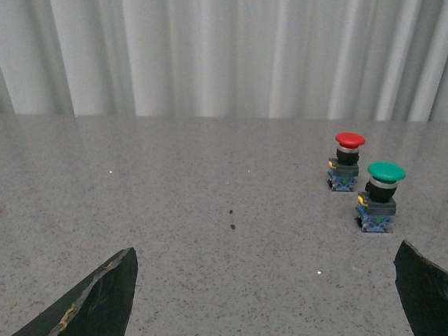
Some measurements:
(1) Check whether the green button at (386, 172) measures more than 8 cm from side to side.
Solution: No.
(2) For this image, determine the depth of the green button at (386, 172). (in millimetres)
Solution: 326
